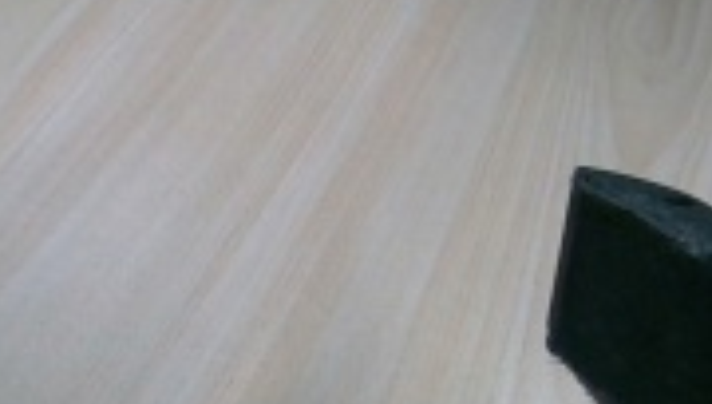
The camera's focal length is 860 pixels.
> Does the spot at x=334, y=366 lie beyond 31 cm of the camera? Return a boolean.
False
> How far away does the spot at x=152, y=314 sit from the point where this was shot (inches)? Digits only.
7.4
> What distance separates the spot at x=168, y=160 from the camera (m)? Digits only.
0.217
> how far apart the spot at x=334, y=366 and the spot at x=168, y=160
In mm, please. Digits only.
68
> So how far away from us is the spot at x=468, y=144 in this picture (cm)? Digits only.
24.2
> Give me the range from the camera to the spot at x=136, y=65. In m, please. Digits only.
0.237
